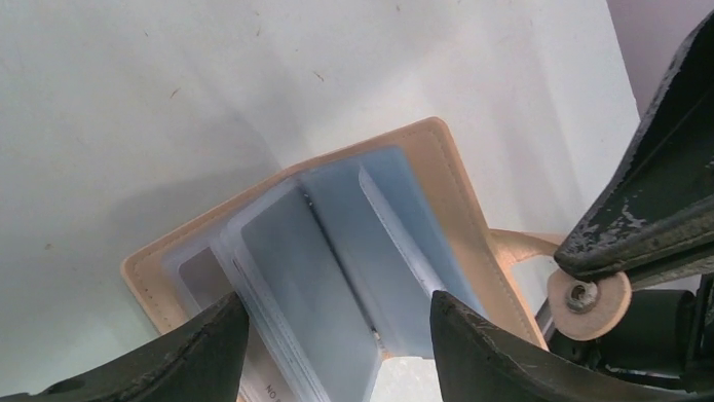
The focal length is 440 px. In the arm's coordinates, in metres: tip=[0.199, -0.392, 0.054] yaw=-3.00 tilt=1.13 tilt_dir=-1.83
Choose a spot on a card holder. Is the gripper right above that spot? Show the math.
Card holder: at (300, 241)
Where the gripper would land: (317, 300)
Gap right in the picture ≈ -0.006 m
Gap up in the picture ≈ 0.021 m
Picture right, in the arm's axes = (cos(yaw), sin(yaw)) = (cos(-3.00), sin(-3.00)) = (-0.990, -0.141)
Picture up, in the arm's axes = (-sin(yaw), cos(yaw)) = (0.141, -0.990)
Move = gap right * picture right + gap up * picture up = -0.006 * (-0.990, -0.141) + 0.021 * (0.141, -0.990) = (0.009, -0.020) m
Target = tip + move = (0.199, -0.392) + (0.009, -0.020) = (0.208, -0.412) m
Distance to move = sqrt(0.009^2 + (-0.020)^2) = 0.022 m
Lined up (within 0.02 m)? 0.022 >= 0.02, so no
